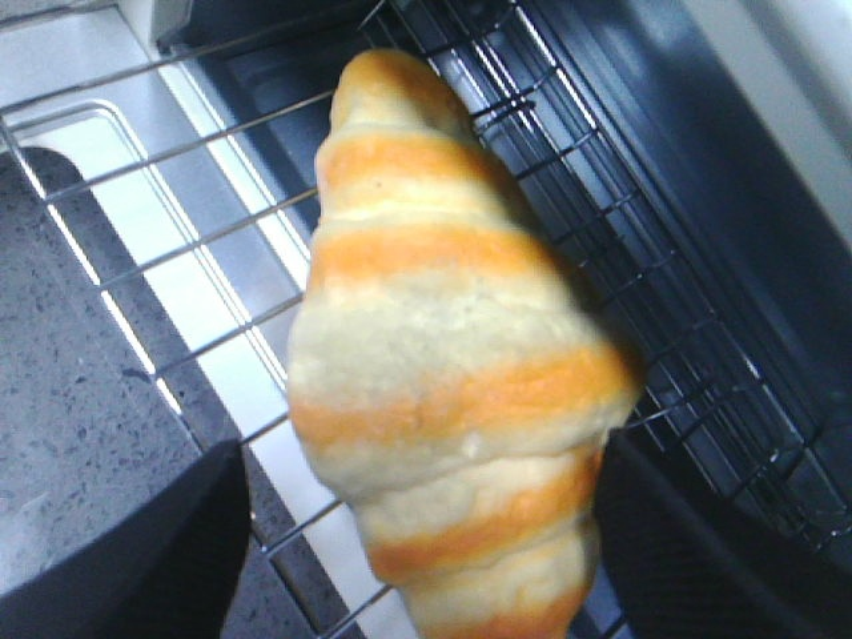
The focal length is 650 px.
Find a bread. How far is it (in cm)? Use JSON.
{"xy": [459, 389], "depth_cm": 12.8}
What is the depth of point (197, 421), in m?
0.218
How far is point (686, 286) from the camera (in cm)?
28.3
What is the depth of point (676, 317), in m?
0.282
